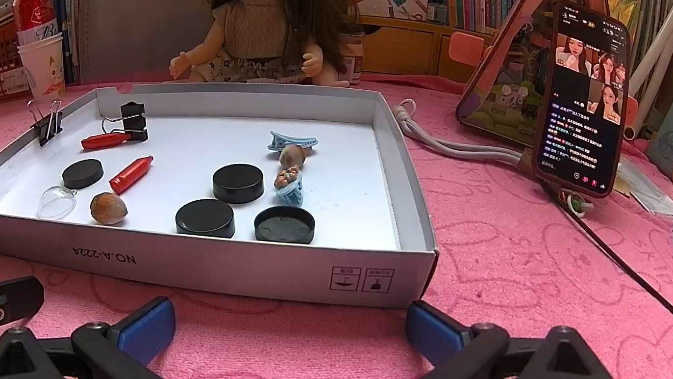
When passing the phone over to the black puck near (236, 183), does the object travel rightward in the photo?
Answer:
no
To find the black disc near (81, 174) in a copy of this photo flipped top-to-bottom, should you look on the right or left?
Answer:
left
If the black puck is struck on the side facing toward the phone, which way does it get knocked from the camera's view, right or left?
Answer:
left
